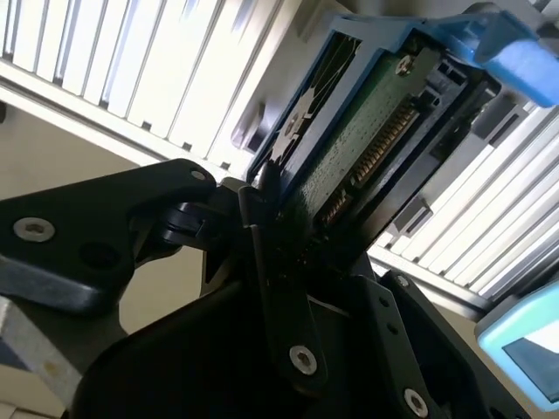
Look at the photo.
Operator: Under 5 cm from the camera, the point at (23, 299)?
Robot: no
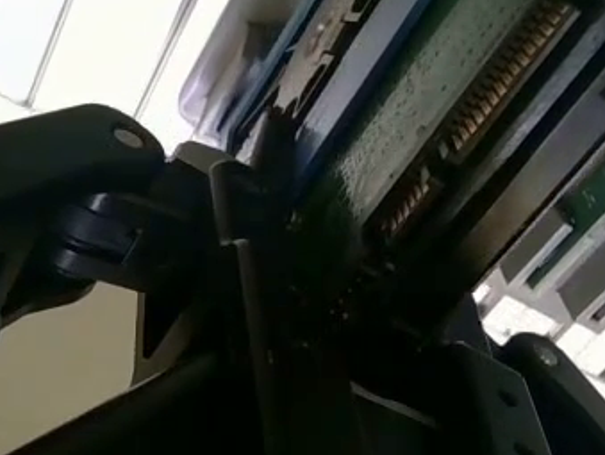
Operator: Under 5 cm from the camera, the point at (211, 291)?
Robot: no
